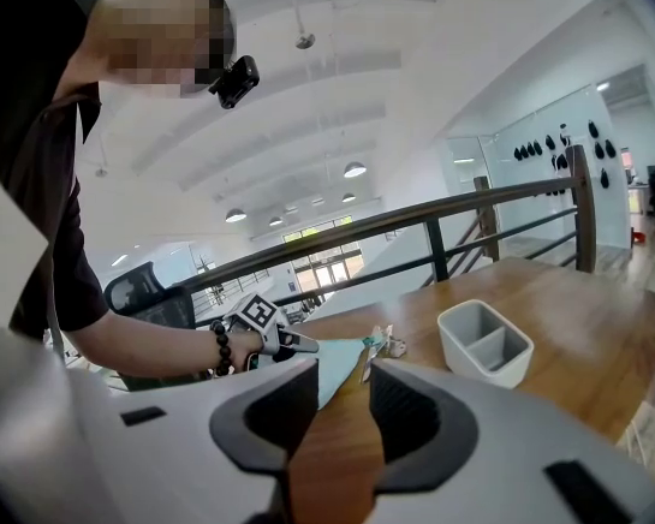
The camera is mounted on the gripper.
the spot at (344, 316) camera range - 0.61 m
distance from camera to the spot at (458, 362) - 0.20 m
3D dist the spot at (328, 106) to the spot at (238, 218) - 3.36 m
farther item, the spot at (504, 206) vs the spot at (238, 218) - the spot at (238, 218)
